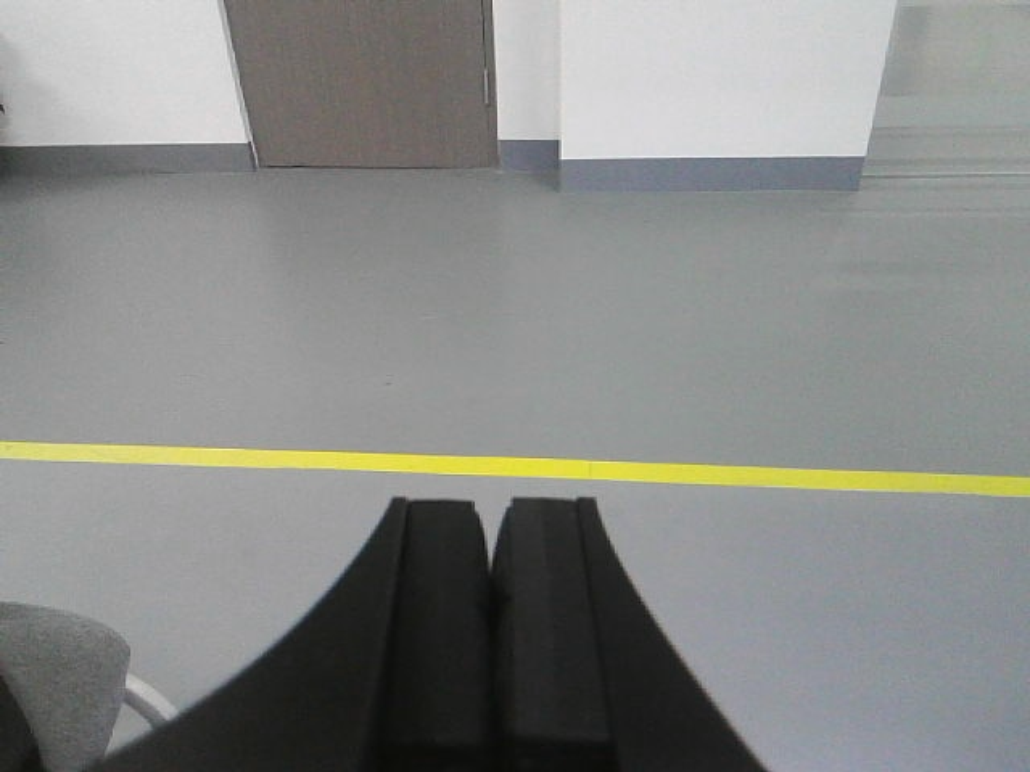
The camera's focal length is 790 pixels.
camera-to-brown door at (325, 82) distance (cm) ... 284
